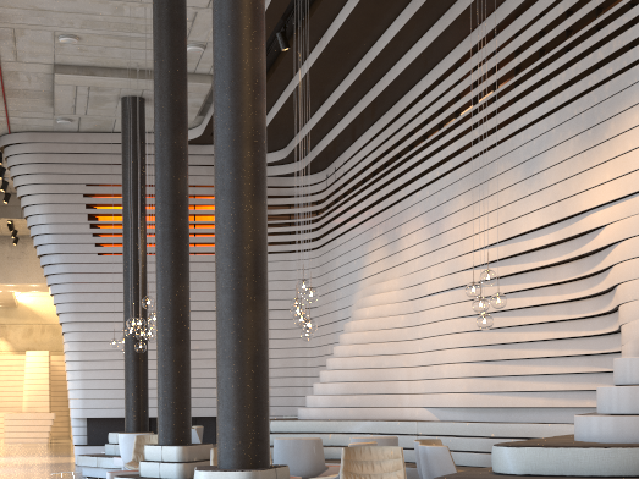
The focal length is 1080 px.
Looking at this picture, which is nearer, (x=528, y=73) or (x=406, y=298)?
(x=528, y=73)

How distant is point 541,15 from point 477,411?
14.8 ft

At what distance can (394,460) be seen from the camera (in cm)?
965

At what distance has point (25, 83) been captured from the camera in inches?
682

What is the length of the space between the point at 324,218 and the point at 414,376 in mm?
5660

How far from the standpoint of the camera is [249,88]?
778 centimetres

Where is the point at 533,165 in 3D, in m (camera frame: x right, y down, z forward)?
(2.14, -0.72, 11.01)

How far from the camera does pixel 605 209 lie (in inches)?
377

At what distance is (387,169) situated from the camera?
15.9m

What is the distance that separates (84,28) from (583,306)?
7.89m

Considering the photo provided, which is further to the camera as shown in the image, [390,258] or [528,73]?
[390,258]

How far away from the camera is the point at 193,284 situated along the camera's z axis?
20.2 m

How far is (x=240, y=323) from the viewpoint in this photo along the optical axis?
7523 mm

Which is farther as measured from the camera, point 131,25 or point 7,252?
point 7,252

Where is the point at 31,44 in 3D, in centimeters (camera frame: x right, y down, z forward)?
(-398, -264, 1551)

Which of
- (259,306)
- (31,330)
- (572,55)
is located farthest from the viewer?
(31,330)

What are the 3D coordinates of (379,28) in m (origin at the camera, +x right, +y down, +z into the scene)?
(0.74, -2.56, 13.85)

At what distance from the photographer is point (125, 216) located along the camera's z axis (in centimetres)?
1729

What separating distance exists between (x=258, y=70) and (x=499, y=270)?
16.2ft

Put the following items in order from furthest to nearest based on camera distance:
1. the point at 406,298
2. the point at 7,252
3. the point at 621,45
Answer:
the point at 7,252, the point at 406,298, the point at 621,45

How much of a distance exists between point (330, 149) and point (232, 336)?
37.2 feet

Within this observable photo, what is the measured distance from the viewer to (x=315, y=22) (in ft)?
46.5

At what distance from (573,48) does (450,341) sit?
399 cm
